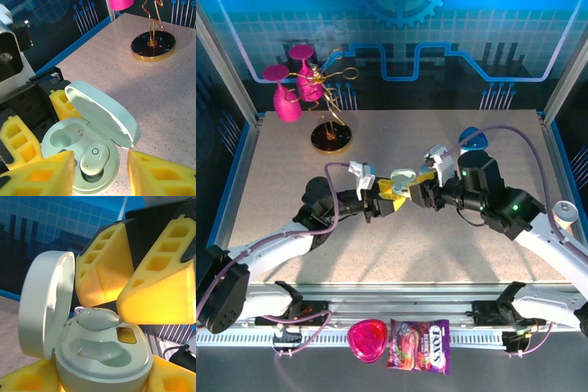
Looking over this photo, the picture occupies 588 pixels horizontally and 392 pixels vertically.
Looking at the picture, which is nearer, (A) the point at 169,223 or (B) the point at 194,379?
(B) the point at 194,379

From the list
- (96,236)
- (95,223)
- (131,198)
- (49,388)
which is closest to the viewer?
(49,388)

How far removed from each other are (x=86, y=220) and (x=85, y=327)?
2.050 ft

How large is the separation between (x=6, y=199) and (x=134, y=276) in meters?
0.748

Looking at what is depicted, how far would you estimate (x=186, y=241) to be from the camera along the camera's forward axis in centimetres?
8.7

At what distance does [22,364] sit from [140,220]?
0.427 m

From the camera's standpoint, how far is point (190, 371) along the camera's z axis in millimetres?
71

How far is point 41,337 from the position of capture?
2.58 inches

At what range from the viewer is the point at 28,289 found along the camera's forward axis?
65mm

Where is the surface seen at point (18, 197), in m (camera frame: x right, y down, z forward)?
(-0.281, -0.341, 0.660)

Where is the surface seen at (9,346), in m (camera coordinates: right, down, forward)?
(-0.231, 0.137, 0.483)

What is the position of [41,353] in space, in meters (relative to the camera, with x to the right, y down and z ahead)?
(-0.022, 0.023, 0.071)

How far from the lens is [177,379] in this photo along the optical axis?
6.8cm

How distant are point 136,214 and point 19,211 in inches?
26.06

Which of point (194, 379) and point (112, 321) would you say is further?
point (112, 321)

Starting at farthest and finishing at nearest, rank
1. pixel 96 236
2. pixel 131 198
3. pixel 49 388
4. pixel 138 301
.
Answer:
pixel 131 198 > pixel 96 236 > pixel 138 301 > pixel 49 388

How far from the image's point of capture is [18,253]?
0.726 metres

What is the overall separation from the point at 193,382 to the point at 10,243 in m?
0.785

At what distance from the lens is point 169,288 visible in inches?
3.21

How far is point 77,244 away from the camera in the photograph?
2.235ft

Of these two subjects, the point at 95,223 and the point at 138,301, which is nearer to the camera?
the point at 138,301

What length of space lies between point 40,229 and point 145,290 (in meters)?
0.685

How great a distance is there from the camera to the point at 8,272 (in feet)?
2.494
